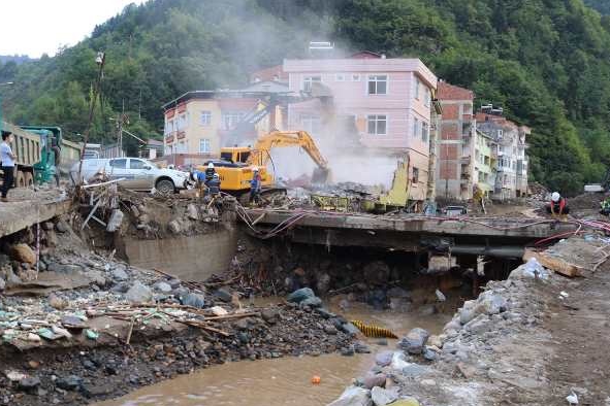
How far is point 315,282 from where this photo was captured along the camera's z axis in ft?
64.3

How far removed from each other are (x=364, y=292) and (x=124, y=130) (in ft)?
154

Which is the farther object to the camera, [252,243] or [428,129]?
[428,129]

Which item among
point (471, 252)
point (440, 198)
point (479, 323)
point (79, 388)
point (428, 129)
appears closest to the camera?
point (479, 323)

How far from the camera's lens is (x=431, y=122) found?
47764 mm

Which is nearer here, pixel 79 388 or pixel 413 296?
pixel 79 388

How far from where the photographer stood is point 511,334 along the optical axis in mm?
6871

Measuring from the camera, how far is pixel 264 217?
19513 millimetres

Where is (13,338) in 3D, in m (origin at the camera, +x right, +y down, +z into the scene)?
(-3.97, 1.85, 8.50)

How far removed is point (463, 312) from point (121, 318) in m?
5.55

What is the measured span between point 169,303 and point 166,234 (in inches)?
215

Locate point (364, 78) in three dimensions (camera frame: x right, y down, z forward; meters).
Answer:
(3.80, -7.89, 39.59)

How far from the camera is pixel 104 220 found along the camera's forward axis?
16.5 metres

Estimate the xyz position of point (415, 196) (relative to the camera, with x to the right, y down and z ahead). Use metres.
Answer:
(7.25, -0.44, 40.99)

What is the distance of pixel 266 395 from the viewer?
33.0ft

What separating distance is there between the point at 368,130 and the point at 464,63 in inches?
1654

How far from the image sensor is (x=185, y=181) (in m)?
22.3

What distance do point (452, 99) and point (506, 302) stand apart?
169 feet

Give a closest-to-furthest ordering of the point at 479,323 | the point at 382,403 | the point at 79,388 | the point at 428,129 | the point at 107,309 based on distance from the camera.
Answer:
the point at 382,403, the point at 479,323, the point at 79,388, the point at 107,309, the point at 428,129

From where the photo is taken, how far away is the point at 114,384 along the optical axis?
30.3 feet

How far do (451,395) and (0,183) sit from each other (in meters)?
14.3

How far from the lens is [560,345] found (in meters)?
6.56
